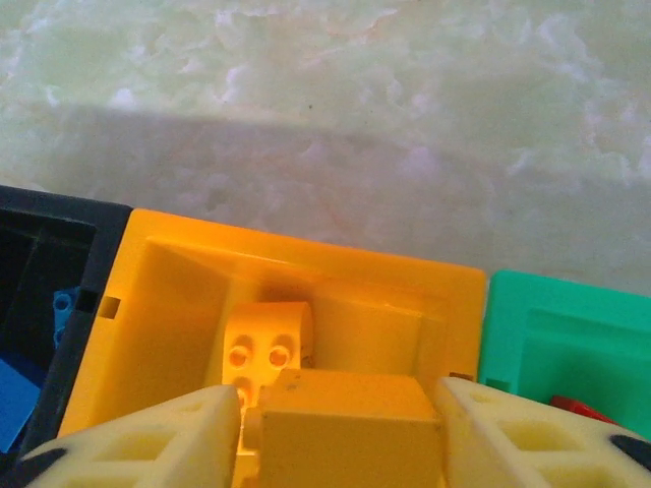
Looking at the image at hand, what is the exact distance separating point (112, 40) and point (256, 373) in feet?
0.788

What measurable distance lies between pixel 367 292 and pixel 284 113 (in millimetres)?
127

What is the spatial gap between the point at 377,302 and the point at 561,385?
90 millimetres

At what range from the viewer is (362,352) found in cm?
18.9

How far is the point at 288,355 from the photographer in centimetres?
15.6

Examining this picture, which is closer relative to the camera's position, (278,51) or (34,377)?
(34,377)

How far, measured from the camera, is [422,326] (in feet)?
0.596

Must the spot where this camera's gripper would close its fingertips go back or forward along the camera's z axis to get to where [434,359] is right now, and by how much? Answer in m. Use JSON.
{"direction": "forward", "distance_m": 0.034}

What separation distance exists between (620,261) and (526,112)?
0.292 feet

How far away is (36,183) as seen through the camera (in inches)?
9.41

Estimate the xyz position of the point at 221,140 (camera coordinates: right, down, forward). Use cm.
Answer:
(-6.2, -6.0, 22.9)

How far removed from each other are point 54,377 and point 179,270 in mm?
52

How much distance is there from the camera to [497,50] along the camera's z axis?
221mm

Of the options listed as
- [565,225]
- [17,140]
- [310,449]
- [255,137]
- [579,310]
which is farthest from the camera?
[17,140]

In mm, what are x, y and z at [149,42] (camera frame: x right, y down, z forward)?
(-116, -131, 253)

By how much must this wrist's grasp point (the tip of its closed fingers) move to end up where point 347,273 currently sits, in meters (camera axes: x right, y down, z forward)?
(0.004, -0.027, 0.031)

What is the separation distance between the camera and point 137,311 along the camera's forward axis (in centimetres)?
13.4

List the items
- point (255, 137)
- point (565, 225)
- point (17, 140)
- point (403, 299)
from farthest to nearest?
point (17, 140) → point (255, 137) → point (565, 225) → point (403, 299)

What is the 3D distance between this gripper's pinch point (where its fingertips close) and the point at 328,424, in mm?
15

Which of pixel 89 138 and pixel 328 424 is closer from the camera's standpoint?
pixel 328 424

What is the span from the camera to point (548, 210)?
0.644ft

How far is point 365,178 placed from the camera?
0.213 m

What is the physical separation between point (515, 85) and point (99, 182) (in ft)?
0.800

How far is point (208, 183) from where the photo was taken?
0.224 metres

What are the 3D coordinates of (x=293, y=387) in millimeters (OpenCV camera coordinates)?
(-8, 34, 93)

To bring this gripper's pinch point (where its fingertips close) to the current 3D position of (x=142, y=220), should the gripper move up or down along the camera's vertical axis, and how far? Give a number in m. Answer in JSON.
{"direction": "up", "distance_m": 0.045}
